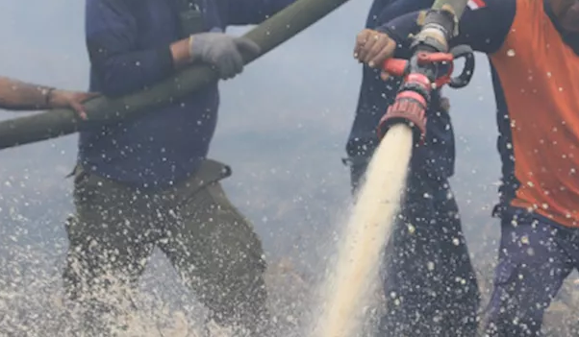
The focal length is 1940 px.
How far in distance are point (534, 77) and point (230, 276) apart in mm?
2032

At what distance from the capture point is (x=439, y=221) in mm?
8698

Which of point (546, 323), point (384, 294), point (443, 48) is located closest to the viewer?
point (443, 48)

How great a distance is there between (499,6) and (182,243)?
2.31 meters

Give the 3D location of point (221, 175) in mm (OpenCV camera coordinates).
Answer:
(-345, 34, 9838)

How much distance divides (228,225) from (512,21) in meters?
2.13

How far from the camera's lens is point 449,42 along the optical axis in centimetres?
777

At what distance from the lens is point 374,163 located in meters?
7.48

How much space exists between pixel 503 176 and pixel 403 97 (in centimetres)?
117

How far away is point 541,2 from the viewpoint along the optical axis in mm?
8014

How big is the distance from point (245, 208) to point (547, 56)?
24396 millimetres

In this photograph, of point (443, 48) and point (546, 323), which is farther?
point (546, 323)

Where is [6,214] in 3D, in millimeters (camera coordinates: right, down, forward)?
(-5097, 831, 34665)

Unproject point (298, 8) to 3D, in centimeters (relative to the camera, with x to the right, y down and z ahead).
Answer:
(5, -82, 984)

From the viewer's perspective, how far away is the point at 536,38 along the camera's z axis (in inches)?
311

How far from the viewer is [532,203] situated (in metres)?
8.02

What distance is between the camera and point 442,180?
28.8 ft

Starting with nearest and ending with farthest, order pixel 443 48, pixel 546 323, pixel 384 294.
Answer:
pixel 443 48, pixel 384 294, pixel 546 323

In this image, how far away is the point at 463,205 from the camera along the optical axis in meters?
40.6

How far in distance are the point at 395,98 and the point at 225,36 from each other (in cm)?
176

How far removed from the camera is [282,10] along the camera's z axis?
1006 cm

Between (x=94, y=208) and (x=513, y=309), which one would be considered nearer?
(x=513, y=309)

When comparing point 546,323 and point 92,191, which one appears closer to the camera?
point 92,191
